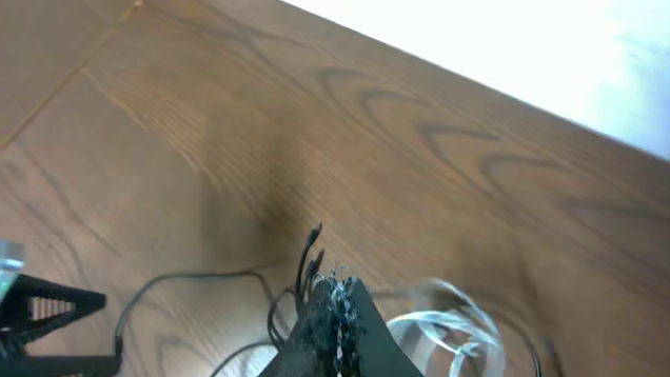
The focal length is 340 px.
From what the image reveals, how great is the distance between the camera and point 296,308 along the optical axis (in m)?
0.447

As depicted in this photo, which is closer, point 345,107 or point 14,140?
point 345,107

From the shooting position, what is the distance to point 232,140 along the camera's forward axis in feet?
1.859

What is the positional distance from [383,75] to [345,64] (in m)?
0.071

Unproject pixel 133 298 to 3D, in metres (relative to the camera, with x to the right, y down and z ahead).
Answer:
(-0.306, 0.167, 0.512)

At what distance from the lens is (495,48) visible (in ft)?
1.402

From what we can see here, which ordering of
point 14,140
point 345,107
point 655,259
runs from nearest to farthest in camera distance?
1. point 655,259
2. point 345,107
3. point 14,140

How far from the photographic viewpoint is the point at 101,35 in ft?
2.435

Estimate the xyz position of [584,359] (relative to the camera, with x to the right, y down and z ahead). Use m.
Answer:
(0.260, 0.179, 0.357)

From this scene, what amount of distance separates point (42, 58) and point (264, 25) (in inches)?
18.48

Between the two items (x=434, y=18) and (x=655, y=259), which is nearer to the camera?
(x=655, y=259)

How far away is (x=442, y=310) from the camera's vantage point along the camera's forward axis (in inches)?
15.93

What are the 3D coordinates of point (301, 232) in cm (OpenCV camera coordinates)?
(-4.7, 6.1, 48.1)

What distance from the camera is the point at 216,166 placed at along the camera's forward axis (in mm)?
557

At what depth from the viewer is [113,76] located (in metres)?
0.701

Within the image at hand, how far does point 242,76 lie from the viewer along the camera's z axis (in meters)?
0.610

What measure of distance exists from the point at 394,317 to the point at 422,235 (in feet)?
0.353

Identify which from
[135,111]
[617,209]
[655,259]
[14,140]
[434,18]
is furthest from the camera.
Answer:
[14,140]

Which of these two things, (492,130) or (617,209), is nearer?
(617,209)

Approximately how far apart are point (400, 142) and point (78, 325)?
0.564 meters

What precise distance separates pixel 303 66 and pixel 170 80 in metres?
0.275

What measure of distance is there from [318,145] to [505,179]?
0.263 metres

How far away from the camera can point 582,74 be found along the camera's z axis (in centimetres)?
37.6
